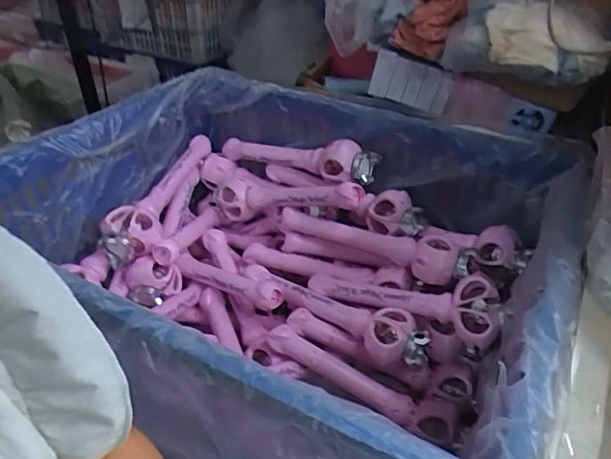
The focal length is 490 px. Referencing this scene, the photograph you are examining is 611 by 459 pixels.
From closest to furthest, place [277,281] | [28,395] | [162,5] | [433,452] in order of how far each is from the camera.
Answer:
[28,395], [433,452], [277,281], [162,5]

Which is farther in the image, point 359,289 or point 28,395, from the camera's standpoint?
point 359,289

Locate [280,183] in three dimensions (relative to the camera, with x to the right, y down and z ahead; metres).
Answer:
(-0.053, -0.097, 1.041)

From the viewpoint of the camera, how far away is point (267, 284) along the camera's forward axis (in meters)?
0.89

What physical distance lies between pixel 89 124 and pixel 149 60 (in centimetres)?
116.0

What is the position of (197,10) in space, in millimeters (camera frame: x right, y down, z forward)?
(-387, -782, 1770)

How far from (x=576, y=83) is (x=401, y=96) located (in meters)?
0.30

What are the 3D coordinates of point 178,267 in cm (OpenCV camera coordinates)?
(-24.1, 7.3, 93.7)

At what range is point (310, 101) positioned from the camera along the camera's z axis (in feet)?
3.05

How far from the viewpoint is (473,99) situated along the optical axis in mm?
877

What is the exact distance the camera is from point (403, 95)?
36.98 inches

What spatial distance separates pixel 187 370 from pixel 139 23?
1762 millimetres

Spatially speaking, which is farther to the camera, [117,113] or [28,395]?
[117,113]

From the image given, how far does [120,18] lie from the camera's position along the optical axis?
1.93 meters

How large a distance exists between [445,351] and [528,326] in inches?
14.35

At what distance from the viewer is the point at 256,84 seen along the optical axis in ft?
3.19

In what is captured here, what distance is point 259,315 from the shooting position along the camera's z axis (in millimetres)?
967

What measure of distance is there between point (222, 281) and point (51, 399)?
690 millimetres

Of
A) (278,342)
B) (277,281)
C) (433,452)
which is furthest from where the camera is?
(277,281)

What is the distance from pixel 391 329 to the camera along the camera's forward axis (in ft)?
2.57

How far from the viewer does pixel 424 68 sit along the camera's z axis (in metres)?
0.84

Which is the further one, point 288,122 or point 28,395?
point 288,122

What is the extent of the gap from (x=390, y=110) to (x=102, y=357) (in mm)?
755
